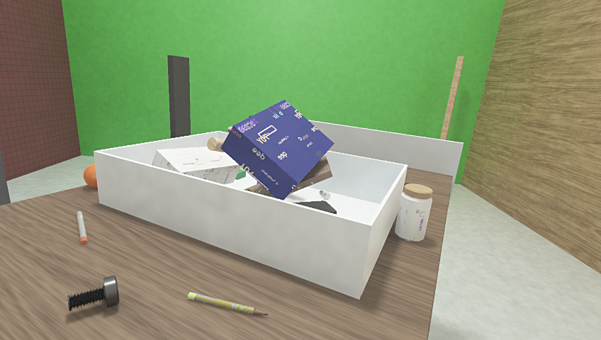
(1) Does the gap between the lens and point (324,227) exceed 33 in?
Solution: nope
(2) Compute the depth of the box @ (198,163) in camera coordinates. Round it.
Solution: 27 in
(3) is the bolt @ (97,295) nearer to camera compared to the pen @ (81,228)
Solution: yep
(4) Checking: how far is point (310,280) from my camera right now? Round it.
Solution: 19 in
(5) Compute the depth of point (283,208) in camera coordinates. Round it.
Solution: 18 in
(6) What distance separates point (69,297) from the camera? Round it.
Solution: 14 in
